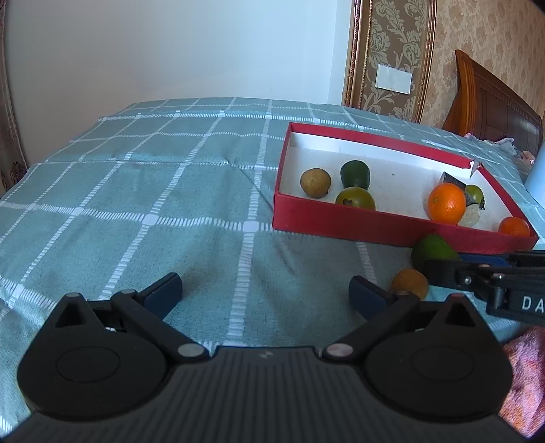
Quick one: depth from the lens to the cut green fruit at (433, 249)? Approximately 155 mm
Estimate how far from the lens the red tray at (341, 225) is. Approximately 186 mm
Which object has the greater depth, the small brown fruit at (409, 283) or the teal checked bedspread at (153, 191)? The teal checked bedspread
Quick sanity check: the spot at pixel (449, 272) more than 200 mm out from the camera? Nope
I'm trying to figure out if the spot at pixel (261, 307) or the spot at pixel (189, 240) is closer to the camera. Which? The spot at pixel (261, 307)
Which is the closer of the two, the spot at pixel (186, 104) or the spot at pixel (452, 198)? The spot at pixel (452, 198)
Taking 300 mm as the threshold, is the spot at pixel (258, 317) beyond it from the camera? Nope
